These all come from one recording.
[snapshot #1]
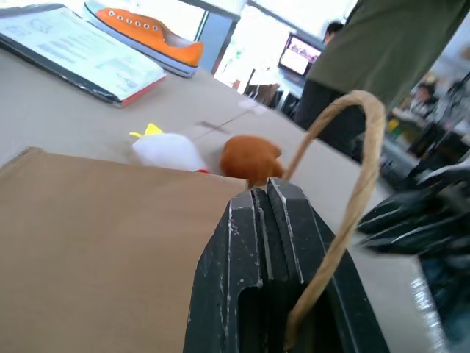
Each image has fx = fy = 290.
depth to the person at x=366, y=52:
91.0 cm.
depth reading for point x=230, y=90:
71.1 cm.
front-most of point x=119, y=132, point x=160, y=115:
Point x=119, y=132.
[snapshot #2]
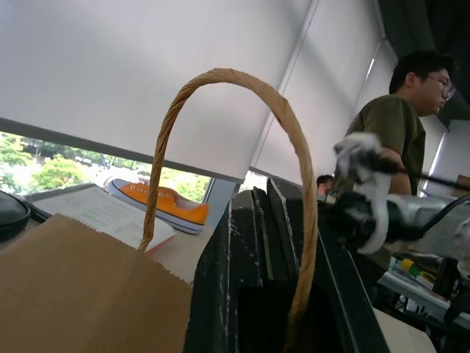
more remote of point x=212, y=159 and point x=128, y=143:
Point x=212, y=159.
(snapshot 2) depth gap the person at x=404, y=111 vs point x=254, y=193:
86.6 cm.
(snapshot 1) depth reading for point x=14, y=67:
37.5 cm.
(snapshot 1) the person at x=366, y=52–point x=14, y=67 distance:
91.7 cm.
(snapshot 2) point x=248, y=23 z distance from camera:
101.2 cm.
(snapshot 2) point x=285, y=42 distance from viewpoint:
121.0 cm.
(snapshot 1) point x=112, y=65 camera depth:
44.4 cm.
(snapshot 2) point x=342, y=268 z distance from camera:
6.0 cm.
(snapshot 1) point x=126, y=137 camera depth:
36.0 cm.
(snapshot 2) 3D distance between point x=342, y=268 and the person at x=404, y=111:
106.8 cm.
